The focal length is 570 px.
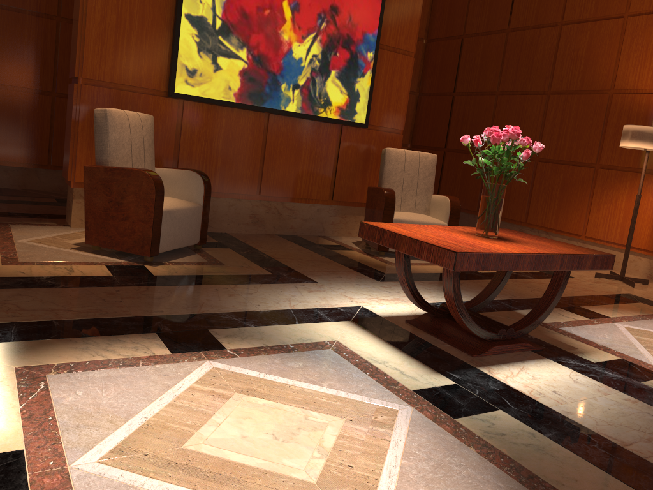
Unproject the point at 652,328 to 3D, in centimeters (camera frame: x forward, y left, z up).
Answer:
(371, -214, -70)

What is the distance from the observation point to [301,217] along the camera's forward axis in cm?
557

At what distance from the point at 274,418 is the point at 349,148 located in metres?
4.07

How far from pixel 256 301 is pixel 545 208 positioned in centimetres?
470

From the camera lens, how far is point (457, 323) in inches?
121

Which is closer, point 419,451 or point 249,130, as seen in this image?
point 419,451

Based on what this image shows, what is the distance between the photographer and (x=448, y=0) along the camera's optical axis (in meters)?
8.26

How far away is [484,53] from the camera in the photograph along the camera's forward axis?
7635 mm

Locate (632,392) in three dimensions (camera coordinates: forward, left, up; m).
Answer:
(2.53, -1.37, -0.76)

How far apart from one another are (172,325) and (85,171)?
1.67 m

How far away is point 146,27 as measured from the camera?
448 cm

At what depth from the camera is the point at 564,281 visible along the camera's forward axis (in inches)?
120

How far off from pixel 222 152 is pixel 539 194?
393cm

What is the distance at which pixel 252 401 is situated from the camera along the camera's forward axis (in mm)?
1956

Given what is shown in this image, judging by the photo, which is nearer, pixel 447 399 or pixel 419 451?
pixel 419 451

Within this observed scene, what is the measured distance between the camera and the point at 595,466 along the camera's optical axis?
1825 mm

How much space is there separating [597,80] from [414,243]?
473cm

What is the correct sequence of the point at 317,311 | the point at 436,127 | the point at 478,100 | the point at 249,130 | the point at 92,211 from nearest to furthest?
the point at 317,311 < the point at 92,211 < the point at 249,130 < the point at 478,100 < the point at 436,127

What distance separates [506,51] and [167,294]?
5.92 meters

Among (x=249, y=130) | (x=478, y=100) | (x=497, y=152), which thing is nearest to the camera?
(x=497, y=152)

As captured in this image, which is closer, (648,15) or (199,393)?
(199,393)

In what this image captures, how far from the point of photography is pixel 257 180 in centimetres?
524

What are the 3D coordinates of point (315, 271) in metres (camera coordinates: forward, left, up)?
(4.09, 0.08, -0.36)
